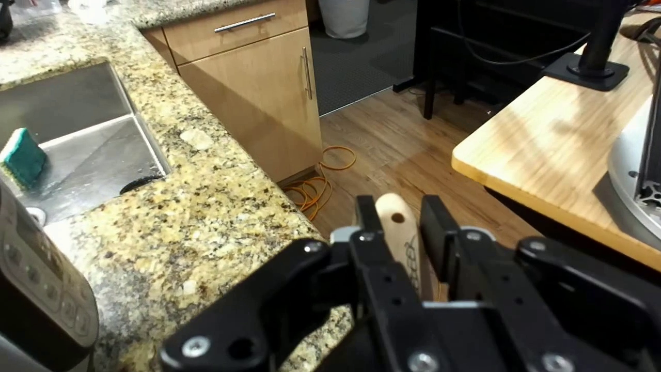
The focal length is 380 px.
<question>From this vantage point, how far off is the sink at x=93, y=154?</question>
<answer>about 0.810 meters</answer>
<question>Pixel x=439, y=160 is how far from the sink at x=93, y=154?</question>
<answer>about 1.425 meters</answer>
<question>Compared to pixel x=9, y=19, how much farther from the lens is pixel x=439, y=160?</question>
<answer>about 0.869 meters</answer>
